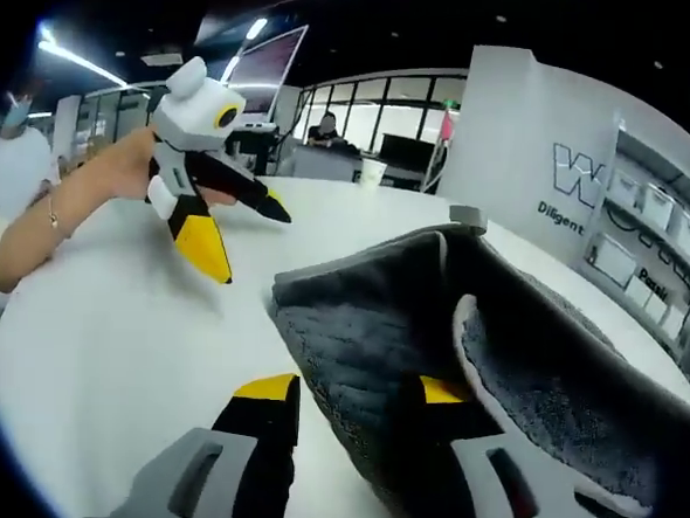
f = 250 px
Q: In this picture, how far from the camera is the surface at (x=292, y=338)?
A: 15 centimeters
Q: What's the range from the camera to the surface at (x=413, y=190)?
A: 262 centimeters
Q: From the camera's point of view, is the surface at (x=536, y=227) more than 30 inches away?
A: yes
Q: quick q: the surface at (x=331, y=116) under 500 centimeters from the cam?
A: yes
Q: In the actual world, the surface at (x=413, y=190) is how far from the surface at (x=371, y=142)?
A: 218 centimeters
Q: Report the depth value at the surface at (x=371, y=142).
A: 425 centimeters
